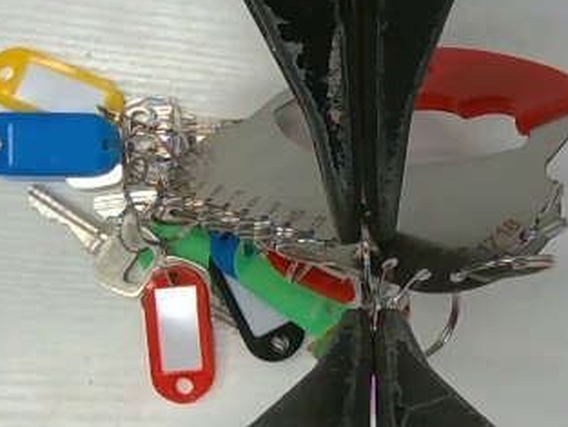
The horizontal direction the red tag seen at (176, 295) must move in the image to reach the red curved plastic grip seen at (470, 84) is right.
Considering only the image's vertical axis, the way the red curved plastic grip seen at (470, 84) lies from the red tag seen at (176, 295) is up.
